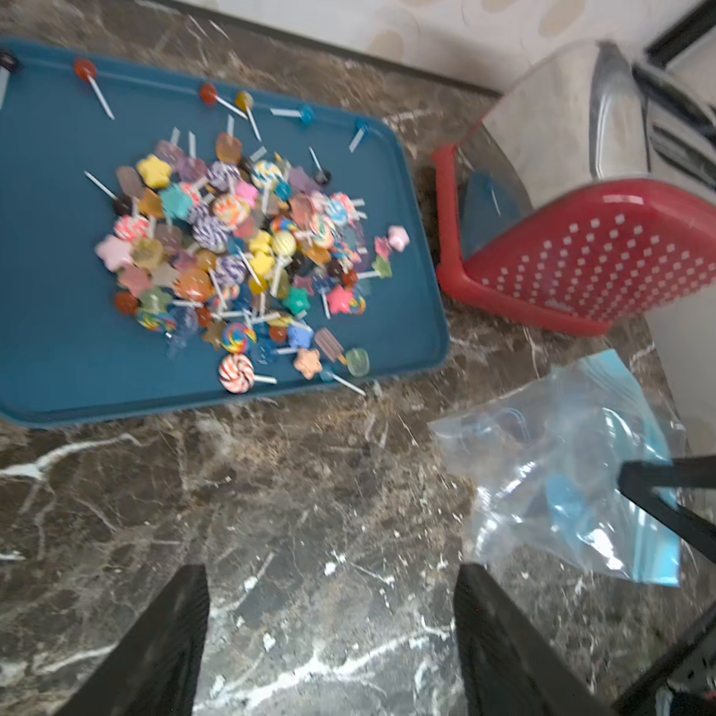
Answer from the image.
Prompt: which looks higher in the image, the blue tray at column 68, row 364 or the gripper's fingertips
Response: In the image, the blue tray at column 68, row 364 appears higher than the gripper's fingertips.

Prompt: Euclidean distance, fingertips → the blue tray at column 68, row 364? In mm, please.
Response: I estimate 247 millimetres.

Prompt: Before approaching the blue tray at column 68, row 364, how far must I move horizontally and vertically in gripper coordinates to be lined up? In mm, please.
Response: The gripper should go 173 millimetres to the left and 35 millimetres down.

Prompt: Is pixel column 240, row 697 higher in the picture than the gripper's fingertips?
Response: No.

